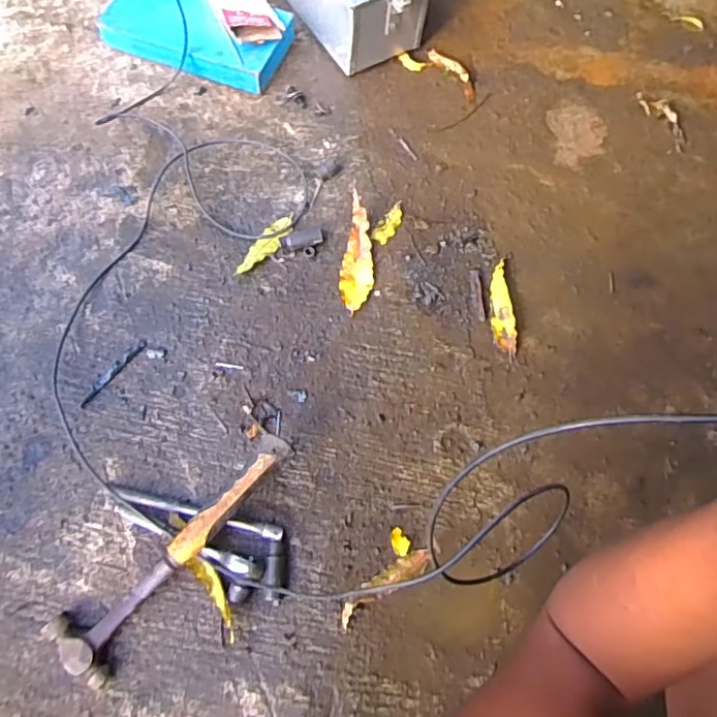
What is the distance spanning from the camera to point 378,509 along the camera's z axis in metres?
0.75

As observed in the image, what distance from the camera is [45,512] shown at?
0.73m

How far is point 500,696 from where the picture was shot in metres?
0.30

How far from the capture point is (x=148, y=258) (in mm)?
880

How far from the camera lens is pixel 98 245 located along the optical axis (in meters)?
0.89

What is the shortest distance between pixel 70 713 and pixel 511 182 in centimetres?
93.4

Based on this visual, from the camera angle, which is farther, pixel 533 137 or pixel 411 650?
pixel 533 137

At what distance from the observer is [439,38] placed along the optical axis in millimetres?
1077

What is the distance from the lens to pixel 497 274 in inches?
35.07

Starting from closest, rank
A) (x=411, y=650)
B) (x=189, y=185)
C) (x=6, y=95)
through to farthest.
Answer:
(x=411, y=650) → (x=189, y=185) → (x=6, y=95)

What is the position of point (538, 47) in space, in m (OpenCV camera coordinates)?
(0.335, -0.578, 1.107)

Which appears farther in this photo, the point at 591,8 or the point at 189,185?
the point at 591,8

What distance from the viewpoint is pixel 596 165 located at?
100.1 centimetres

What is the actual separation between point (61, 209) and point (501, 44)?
81.8 centimetres

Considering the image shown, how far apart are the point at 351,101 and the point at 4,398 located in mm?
706

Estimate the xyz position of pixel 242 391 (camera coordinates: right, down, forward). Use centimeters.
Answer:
(-15.7, 4.4, 80.7)

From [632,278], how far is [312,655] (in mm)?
704

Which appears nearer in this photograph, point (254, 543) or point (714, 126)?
point (254, 543)

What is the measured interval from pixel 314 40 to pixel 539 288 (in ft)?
1.99

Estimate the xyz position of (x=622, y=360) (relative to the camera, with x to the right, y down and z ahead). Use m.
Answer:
(0.383, 0.002, 0.866)

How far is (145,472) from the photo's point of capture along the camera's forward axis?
75.7 centimetres

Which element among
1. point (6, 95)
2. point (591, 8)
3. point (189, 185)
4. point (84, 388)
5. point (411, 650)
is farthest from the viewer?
point (591, 8)

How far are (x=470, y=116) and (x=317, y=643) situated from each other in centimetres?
85.3
